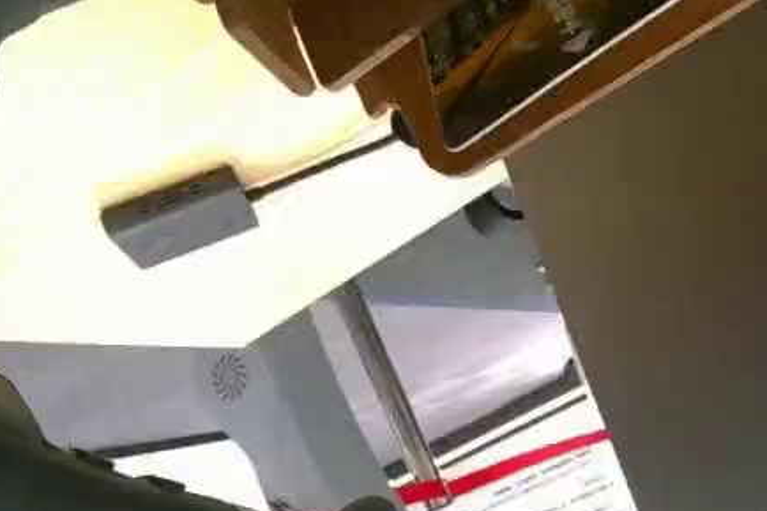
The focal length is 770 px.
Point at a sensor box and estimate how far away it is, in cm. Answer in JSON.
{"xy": [177, 216], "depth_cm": 39.1}
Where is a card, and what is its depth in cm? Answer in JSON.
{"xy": [568, 7], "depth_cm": 13.4}
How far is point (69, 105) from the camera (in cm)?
30.6
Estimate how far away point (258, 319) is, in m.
0.61
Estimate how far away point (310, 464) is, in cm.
140.4
